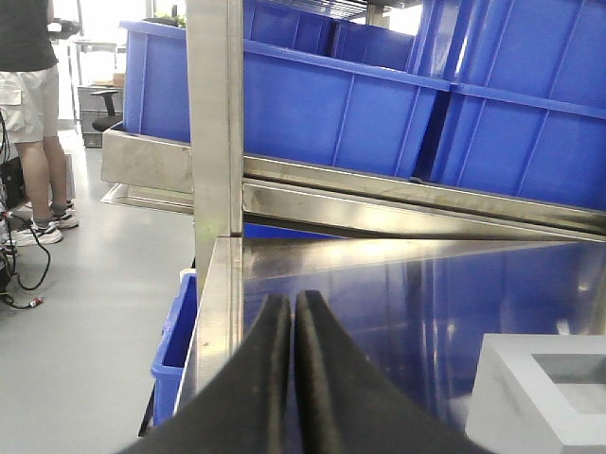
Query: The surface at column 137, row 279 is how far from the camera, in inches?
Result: About 84.0 in
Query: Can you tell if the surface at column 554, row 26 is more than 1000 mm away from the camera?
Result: No
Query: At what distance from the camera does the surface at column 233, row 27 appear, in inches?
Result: About 21.8 in
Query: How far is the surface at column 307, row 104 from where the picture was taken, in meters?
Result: About 0.691 m
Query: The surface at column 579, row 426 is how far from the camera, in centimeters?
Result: About 22.8 cm
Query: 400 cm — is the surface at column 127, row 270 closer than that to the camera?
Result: Yes
